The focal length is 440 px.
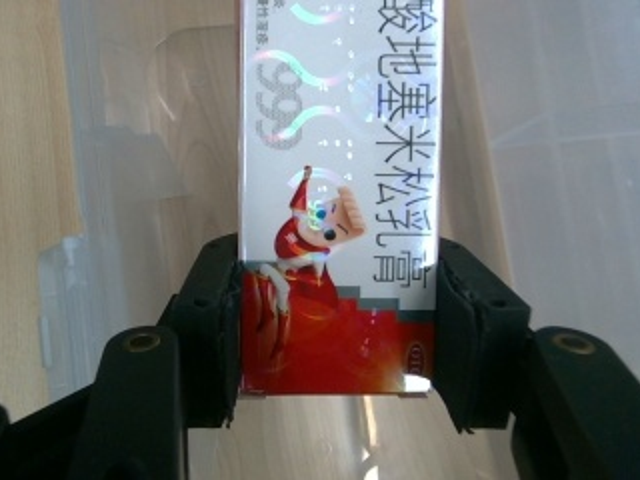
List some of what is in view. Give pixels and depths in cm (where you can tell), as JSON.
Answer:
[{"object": "slim red-and-silver ointment carton", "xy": [339, 201], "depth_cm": 9.0}, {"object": "clear plastic storage bin", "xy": [591, 151]}]

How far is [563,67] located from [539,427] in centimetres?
26.9

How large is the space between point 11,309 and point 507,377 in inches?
8.83

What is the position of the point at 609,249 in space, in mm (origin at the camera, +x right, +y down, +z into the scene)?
(169, 5, 265)

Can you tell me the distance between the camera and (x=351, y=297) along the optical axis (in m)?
0.091

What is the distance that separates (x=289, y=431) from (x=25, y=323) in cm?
14.3

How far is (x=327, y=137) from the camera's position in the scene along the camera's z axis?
89 mm

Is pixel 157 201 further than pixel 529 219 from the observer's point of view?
No

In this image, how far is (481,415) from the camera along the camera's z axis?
7.9 centimetres

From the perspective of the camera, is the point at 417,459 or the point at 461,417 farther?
the point at 417,459

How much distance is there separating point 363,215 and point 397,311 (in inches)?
0.84

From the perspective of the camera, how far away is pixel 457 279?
0.086m

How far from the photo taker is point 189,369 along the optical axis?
0.074 m

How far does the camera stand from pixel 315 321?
0.091 meters

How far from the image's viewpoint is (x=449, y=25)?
261 mm

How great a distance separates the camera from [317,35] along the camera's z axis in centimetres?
8.8

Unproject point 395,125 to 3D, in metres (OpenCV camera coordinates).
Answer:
(0.015, -0.024, 0.090)

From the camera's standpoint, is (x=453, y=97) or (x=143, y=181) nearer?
(x=143, y=181)
